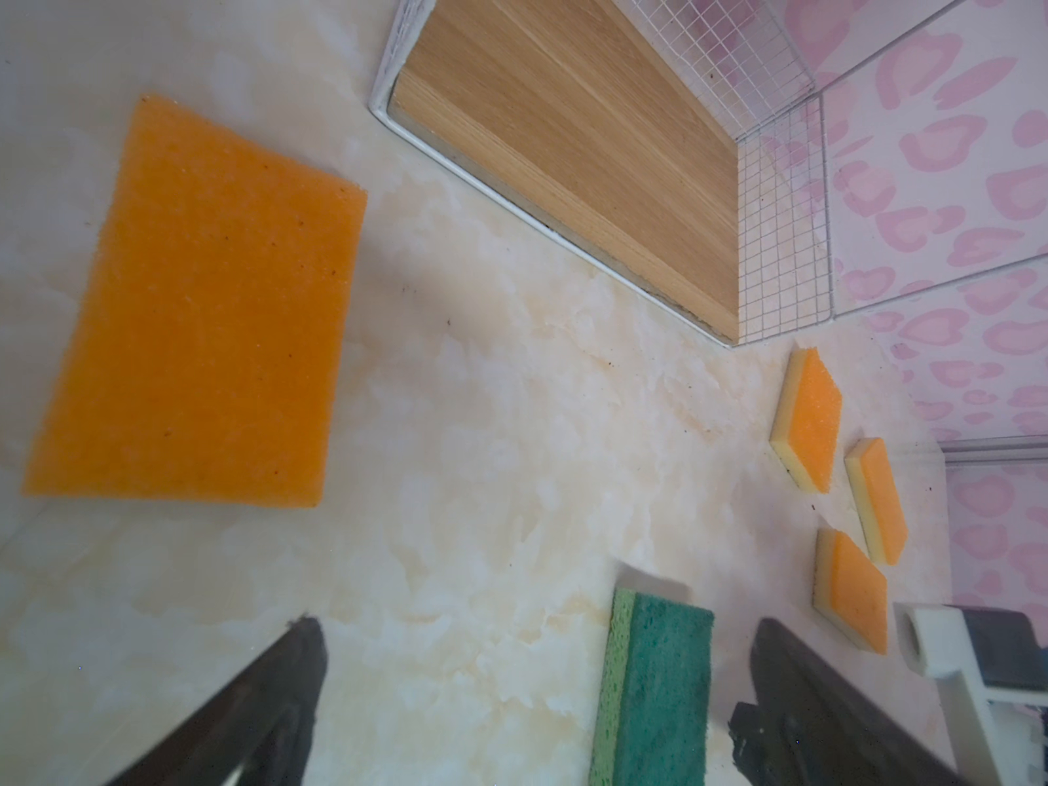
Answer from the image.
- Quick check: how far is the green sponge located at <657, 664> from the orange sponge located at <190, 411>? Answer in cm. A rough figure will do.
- ~24 cm
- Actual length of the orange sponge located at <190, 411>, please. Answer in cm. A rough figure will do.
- ~11 cm
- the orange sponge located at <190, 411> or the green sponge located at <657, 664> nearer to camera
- The orange sponge
